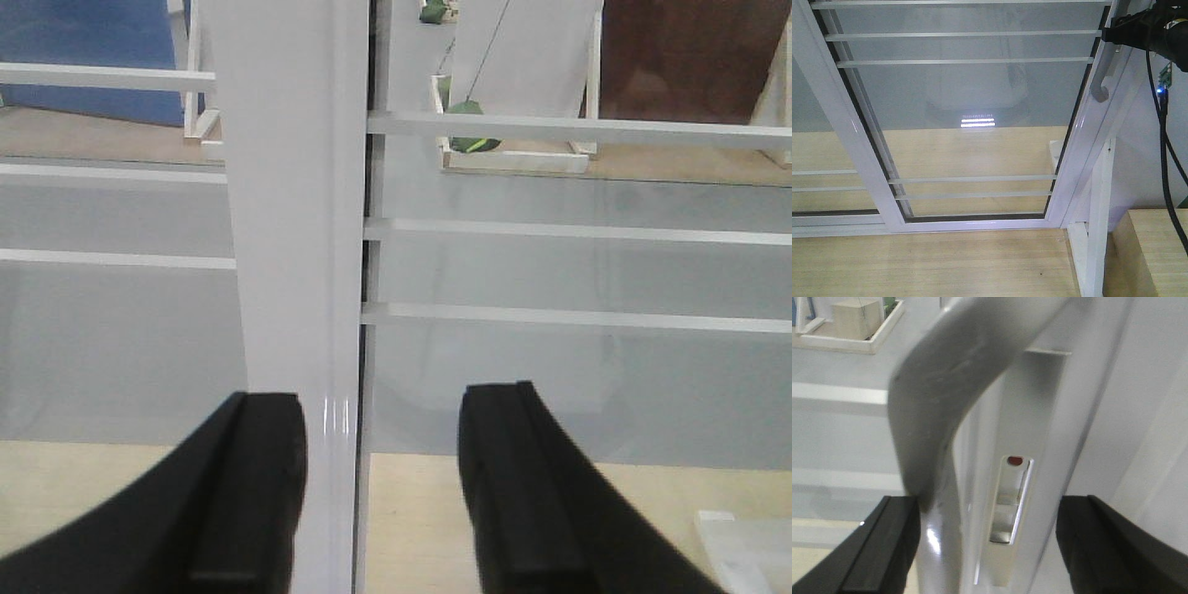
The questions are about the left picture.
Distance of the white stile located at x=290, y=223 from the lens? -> about 383 millimetres
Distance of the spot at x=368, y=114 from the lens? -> about 344 millimetres
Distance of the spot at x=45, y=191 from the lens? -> about 417 millimetres
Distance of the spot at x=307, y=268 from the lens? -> about 401 millimetres
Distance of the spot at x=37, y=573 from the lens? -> about 66 millimetres
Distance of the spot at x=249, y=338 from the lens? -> about 427 millimetres
